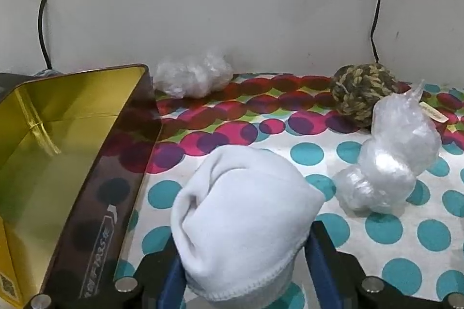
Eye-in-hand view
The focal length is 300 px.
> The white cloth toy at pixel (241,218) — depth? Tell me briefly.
Depth: 3.8 inches.
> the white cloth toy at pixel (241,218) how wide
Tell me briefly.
1.9 inches, roughly.
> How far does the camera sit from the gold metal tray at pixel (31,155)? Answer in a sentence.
The depth is 8.8 inches.
